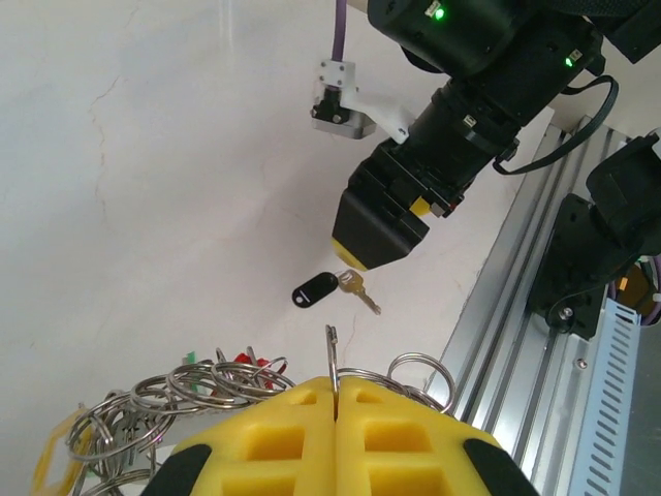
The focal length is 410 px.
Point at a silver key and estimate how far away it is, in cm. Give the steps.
Location: (349, 279)
Edge pixels: (341, 273), (381, 312)
Size in the image = sqrt((381 - 341)^2 + (312 - 273)^2) = 56 px
Actual size ≈ 5.4 cm
Distance = focal length * actual size / size in the image = 410 * 5.4 / 56 = 39.5 cm
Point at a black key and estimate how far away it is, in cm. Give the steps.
Location: (322, 284)
Edge pixels: (294, 303), (334, 276)
Size in the image = sqrt((334 - 294)^2 + (303 - 276)^2) = 48 px
Actual size ≈ 4.6 cm
Distance = focal length * actual size / size in the image = 410 * 4.6 / 48 = 39.3 cm
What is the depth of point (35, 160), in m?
0.41
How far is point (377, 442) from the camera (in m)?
0.07
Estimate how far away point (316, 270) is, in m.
0.40
